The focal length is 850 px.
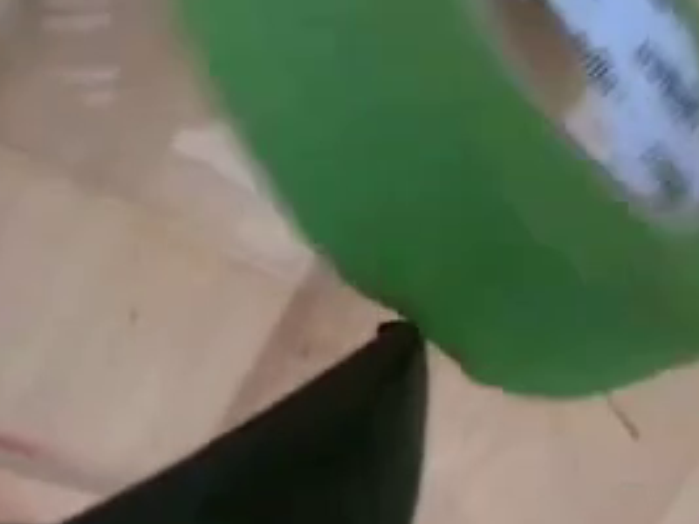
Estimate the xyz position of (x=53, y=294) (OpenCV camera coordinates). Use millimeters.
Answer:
(-63, 7, 209)

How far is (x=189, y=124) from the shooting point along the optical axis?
0.20 metres

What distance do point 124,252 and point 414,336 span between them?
119 mm

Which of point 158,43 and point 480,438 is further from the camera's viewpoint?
point 480,438

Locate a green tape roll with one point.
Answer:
(469, 85)

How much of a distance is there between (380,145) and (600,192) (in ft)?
0.09

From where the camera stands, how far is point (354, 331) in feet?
0.73

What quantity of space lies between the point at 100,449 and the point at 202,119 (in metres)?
0.09

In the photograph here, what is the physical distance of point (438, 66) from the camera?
90 mm

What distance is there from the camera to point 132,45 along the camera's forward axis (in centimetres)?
18.9

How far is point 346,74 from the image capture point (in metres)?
0.09

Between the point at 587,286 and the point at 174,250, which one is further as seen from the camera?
the point at 174,250

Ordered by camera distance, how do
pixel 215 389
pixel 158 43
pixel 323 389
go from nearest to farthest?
pixel 323 389
pixel 158 43
pixel 215 389

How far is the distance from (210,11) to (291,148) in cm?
1.7

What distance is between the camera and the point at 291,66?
0.09 meters

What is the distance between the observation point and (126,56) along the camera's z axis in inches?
7.46

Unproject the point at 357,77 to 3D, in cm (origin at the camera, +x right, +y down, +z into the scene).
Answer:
(0.1, -2.0, 9.2)

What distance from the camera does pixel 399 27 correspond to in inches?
3.54
